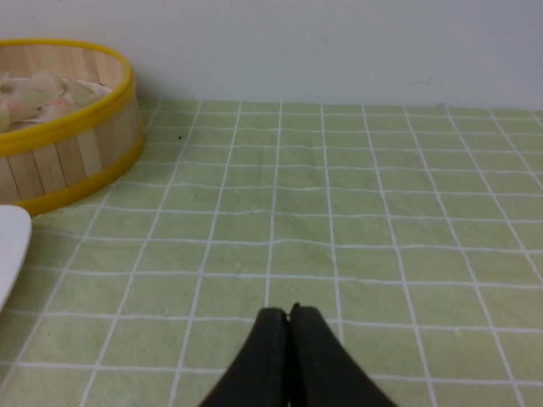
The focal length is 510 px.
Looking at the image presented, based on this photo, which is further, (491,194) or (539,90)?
(539,90)

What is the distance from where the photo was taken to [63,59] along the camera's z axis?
58.1 centimetres

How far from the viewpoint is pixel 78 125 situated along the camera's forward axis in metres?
0.416

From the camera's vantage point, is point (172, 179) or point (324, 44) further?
point (324, 44)

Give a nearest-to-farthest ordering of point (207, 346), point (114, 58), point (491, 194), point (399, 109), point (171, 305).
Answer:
point (207, 346)
point (171, 305)
point (491, 194)
point (114, 58)
point (399, 109)

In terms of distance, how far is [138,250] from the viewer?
0.384 metres

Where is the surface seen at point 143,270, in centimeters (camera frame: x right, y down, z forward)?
(-9.1, 4.8, 36.5)

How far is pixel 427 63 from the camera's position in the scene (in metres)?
0.574

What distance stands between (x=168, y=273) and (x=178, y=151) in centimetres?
18.0

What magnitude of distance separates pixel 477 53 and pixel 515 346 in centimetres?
36.5

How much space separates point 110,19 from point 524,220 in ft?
1.531

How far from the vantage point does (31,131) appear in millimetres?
392

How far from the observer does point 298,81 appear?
1.951 feet

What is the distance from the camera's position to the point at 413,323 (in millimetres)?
325

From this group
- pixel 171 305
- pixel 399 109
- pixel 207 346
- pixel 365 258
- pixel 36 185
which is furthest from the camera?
pixel 399 109

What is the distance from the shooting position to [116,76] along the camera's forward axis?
54.4 cm

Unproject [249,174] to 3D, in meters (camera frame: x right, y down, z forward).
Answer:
(-0.020, -0.027, 0.476)

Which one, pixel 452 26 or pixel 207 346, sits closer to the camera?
pixel 207 346

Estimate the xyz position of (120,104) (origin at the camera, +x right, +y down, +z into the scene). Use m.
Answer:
(-0.133, -0.087, 0.456)

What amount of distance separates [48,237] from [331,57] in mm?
355

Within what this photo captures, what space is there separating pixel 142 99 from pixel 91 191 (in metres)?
0.205

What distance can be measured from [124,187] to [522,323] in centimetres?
33.1

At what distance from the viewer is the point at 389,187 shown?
46.0 cm
